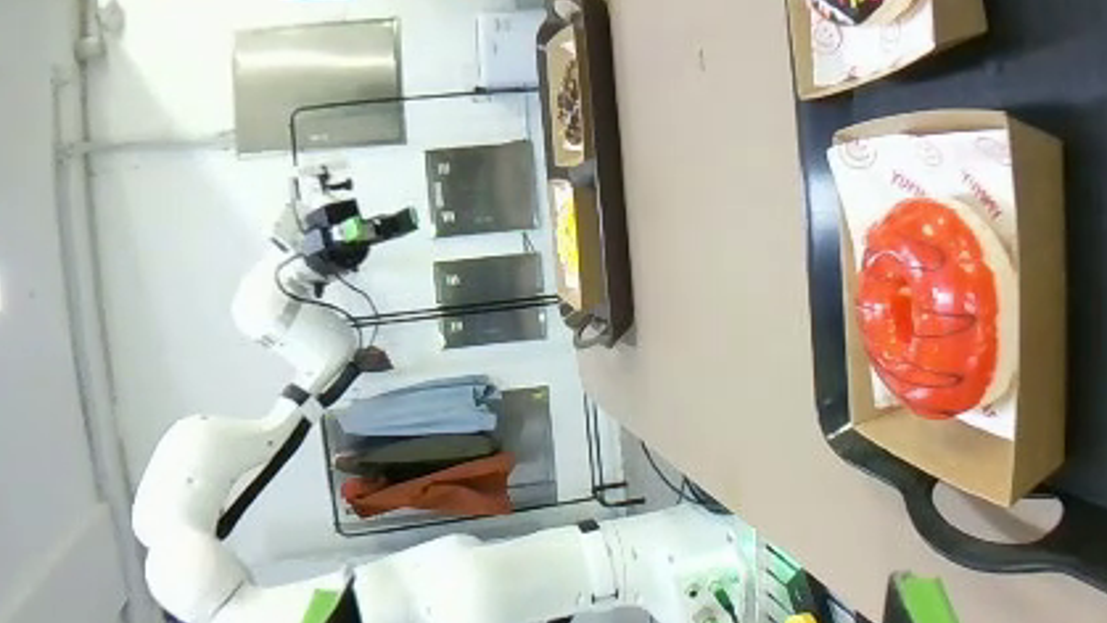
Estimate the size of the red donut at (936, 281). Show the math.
Physical size ≈ 8.6 cm
Edge pixels: (935, 201), (935, 418)
Size in pixels = 418 - 201 = 217 px
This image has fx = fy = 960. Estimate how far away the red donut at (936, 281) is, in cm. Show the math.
Depth = focal length · physical size / size in pixels = 960 · 8.6 / 217 = 38.0 cm
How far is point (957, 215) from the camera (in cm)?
34.0
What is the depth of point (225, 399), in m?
4.240
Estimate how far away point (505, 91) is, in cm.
443.7
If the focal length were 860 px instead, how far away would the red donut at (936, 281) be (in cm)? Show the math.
Depth = focal length · physical size / size in pixels = 860 · 8.6 / 217 = 34.1 cm
